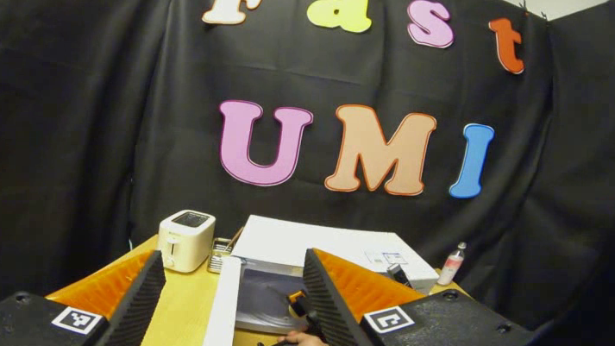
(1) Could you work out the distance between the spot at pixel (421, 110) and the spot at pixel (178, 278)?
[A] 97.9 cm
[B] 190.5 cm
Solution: [A]
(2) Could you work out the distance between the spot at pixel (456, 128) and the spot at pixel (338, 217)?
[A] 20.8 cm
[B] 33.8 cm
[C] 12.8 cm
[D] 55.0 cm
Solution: [D]
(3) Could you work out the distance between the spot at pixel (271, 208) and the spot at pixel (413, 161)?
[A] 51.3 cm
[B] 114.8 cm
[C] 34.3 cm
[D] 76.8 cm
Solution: [A]
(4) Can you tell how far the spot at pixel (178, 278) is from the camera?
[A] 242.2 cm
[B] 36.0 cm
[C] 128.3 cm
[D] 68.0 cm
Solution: [D]
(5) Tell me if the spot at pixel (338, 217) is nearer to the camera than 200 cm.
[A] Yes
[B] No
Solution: [A]
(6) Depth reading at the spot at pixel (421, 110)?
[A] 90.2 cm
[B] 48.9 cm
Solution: [A]
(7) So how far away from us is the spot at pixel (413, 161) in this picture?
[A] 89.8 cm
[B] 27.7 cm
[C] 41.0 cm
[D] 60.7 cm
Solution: [A]
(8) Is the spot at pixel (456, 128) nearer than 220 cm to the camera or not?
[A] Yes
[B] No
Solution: [A]
